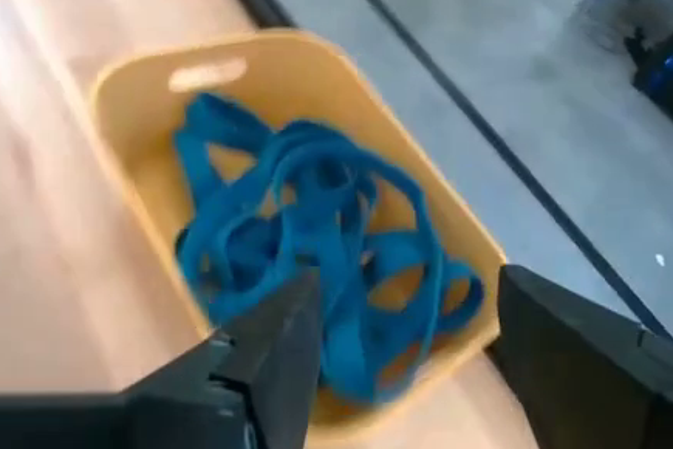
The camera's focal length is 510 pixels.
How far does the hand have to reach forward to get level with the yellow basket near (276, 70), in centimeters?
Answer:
22 cm
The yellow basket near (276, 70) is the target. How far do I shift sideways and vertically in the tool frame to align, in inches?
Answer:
left by 2 in, up by 1 in
